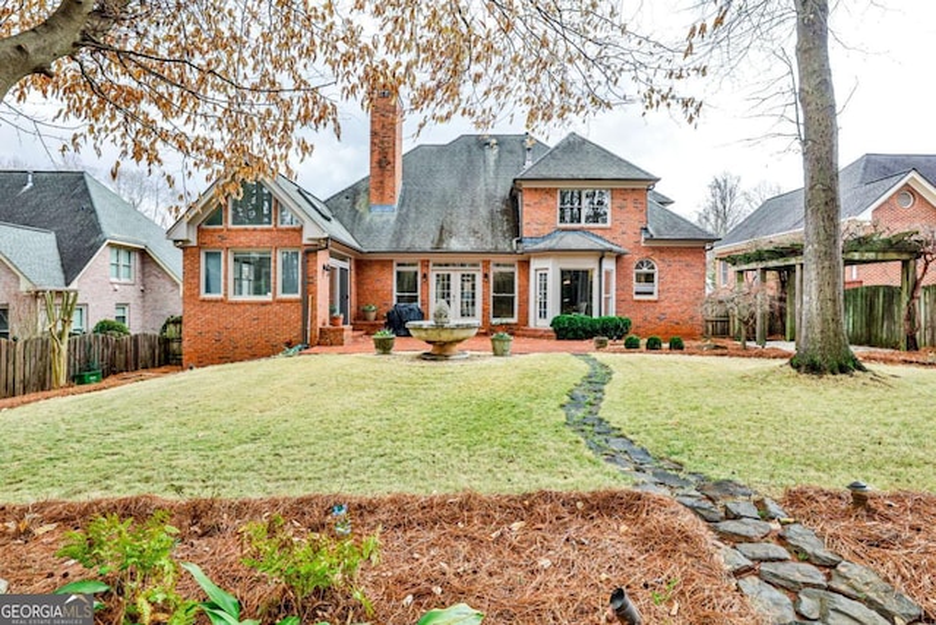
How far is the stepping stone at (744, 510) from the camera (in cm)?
336.3
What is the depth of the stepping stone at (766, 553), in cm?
280.7
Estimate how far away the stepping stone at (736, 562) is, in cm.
268.2
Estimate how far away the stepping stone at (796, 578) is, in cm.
257.4
